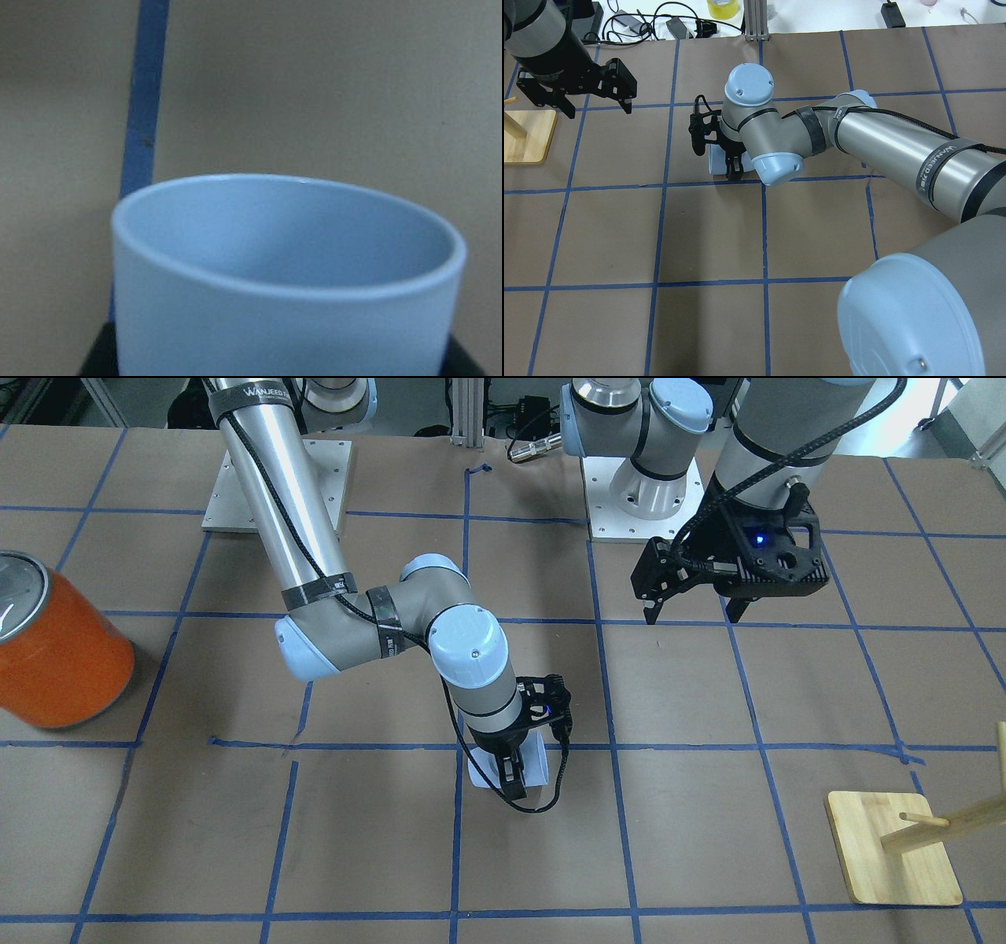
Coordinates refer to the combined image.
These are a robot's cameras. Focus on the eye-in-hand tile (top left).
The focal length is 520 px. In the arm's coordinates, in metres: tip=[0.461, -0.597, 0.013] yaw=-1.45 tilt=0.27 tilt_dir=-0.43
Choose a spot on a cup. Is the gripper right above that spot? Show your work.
Cup: pixel (283, 305)
Spot straight below the gripper: (267, 337)
Error right in the picture: about -0.007 m, after correcting for the viewing angle (in raw pixels, the point is right of the landing spot)
Error up in the picture: about 0.018 m
Picture right, in the arm's axes = (cos(yaw), sin(yaw)) = (cos(-1.45), sin(-1.45)) = (0.121, -0.993)
Picture up, in the arm's axes = (-sin(yaw), cos(yaw)) = (0.993, 0.121)
Move = error right * picture right + error up * picture up = -0.007 * (0.121, -0.993) + 0.018 * (0.993, 0.121) = (0.017, 0.009) m
New position = tip + move = (0.461, -0.597) + (0.017, 0.009) = (0.478, -0.588) m
Length of the move = sqrt(0.017^2 + 0.009^2) = 0.019 m
Lined up (within 0.02 m)? 0.019 < 0.02, so yes
